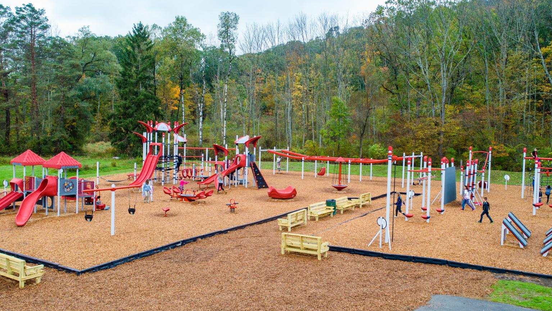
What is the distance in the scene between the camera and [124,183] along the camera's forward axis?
25.3 meters

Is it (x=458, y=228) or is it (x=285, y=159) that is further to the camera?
(x=285, y=159)

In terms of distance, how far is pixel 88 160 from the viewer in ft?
133

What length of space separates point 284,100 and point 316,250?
1604 inches

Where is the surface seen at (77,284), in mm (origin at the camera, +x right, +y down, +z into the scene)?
(-4158, 2716, 8317)

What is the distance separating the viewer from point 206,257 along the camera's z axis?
10.3 metres

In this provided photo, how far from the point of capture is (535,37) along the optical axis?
32.9 metres

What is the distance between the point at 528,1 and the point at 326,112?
21747 mm

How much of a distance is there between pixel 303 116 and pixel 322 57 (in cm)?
751

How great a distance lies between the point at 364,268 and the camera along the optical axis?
30.3ft

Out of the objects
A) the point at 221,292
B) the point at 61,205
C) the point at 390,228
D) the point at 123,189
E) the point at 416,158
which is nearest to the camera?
the point at 221,292

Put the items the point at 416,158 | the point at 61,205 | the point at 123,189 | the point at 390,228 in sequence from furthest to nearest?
the point at 416,158 > the point at 123,189 > the point at 61,205 > the point at 390,228

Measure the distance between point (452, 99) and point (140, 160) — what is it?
107 ft

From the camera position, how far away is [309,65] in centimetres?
4855

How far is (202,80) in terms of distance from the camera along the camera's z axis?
5016 centimetres

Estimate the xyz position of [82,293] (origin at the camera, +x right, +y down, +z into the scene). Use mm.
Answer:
(-3839, 2740, 7860)

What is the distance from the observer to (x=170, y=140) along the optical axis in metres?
49.1

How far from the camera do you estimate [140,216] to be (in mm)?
15553

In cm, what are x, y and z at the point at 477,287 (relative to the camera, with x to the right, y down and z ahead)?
(433, 281, 807)

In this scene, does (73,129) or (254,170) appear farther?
(73,129)

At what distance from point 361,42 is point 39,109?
37420mm

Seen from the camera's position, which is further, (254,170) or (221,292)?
(254,170)

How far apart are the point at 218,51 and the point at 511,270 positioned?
41.4m
